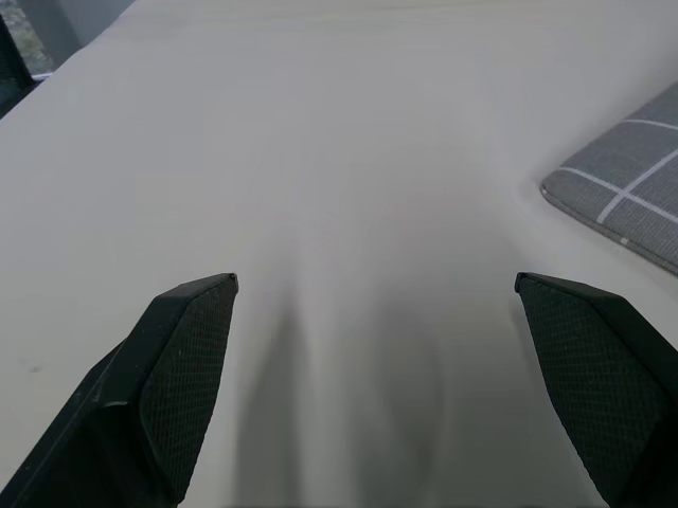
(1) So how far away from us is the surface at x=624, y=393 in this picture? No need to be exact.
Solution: 63 mm.
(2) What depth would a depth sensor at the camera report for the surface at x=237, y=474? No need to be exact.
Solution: 102 mm.
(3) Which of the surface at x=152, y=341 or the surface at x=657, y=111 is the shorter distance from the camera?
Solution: The surface at x=152, y=341.
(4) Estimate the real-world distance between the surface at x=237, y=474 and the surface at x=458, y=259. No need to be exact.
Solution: 91 mm.
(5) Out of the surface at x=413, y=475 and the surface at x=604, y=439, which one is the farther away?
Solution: The surface at x=413, y=475.
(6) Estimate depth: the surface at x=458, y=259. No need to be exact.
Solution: 139 mm.
